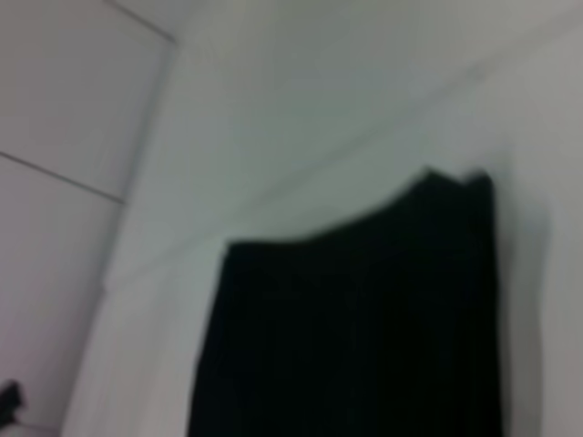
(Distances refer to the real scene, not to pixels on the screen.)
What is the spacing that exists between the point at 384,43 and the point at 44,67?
73.9cm

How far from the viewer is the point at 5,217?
881 mm

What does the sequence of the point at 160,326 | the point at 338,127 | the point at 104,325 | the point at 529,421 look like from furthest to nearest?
1. the point at 104,325
2. the point at 160,326
3. the point at 338,127
4. the point at 529,421

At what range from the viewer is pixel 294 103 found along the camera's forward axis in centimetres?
60.7

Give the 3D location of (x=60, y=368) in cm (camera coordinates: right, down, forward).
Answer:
(-36.8, 23.1, 86.6)

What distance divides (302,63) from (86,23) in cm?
64.5

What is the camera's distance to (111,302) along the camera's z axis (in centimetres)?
85.8

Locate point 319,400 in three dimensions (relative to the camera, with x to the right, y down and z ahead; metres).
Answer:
(0.014, 0.120, 0.368)

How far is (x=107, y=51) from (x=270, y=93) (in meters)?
0.567

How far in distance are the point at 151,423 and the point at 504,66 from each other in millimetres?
471

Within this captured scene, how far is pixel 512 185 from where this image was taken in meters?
0.316

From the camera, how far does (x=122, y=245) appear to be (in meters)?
0.941

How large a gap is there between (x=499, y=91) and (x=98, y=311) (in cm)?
74.1

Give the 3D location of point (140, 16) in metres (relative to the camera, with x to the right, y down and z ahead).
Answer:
(-0.320, -0.414, 1.134)

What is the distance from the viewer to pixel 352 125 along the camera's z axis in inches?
19.25

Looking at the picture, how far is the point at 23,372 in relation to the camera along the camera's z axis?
2.722 feet

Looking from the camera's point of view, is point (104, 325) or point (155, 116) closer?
point (104, 325)

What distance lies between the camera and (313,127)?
54.7 centimetres

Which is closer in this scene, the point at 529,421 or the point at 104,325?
the point at 529,421

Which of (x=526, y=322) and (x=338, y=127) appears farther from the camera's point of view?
(x=338, y=127)

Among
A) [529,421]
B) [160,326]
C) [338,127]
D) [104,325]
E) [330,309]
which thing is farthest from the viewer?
[104,325]

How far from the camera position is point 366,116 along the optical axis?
0.474 m

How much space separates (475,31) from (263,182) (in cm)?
26.5
